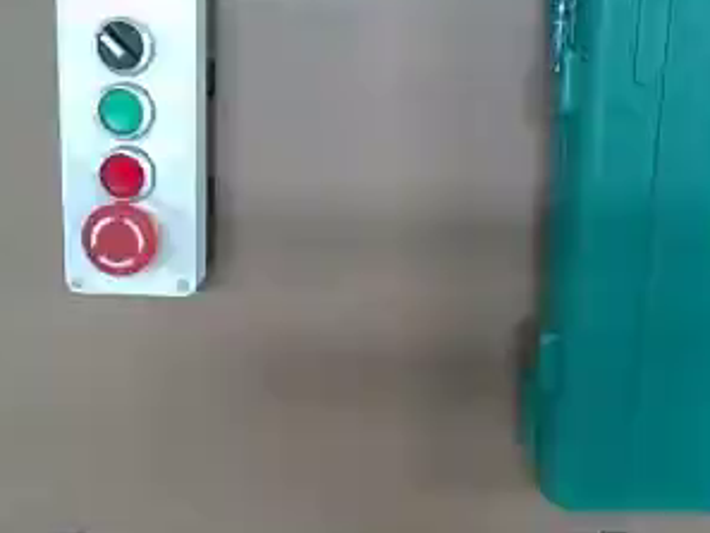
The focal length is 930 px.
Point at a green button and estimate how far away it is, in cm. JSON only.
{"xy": [123, 111], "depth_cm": 47.9}
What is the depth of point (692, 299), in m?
0.512
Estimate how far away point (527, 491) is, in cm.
61.6
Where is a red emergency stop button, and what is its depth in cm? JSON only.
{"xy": [118, 230], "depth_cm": 48.5}
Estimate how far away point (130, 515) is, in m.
0.612
